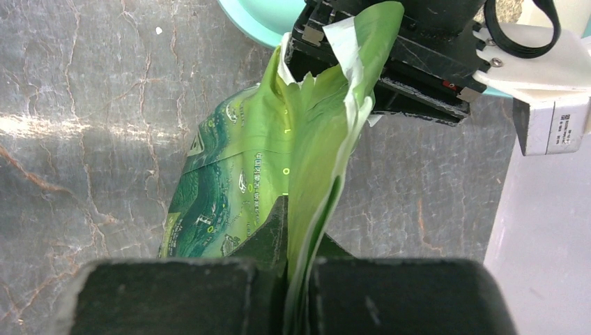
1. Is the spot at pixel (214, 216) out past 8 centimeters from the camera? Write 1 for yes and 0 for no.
1
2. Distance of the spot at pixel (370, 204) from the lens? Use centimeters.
~44.4 centimeters
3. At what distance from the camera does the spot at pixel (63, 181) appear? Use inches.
~13.0 inches
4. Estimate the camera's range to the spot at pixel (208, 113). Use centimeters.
~35.8 centimeters
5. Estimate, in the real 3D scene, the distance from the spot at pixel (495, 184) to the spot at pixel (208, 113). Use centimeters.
~47.5 centimeters
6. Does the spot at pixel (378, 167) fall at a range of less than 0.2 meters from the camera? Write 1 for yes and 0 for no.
0
